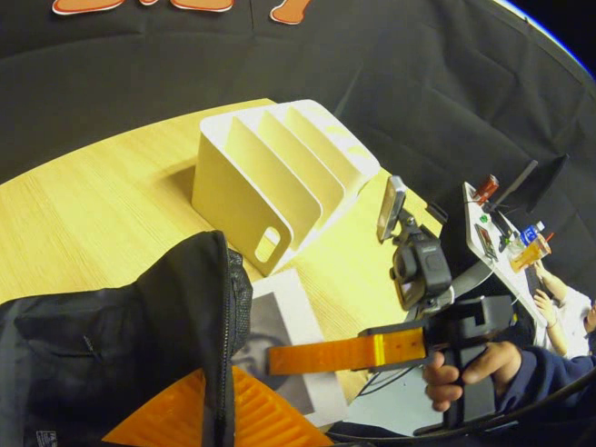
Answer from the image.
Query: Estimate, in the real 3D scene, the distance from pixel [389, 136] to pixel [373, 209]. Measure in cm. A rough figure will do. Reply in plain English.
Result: distance from pixel [389, 136] to pixel [373, 209] is roughly 71 cm
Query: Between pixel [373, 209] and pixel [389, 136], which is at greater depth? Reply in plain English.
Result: Depth comparison of pixel [373, 209] and pixel [389, 136]: the farther is pixel [389, 136].
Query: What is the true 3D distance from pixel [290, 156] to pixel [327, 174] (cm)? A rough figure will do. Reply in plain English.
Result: The Euclidean distance from pixel [290, 156] to pixel [327, 174] measures 9 cm.
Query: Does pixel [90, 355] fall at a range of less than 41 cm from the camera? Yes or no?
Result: yes
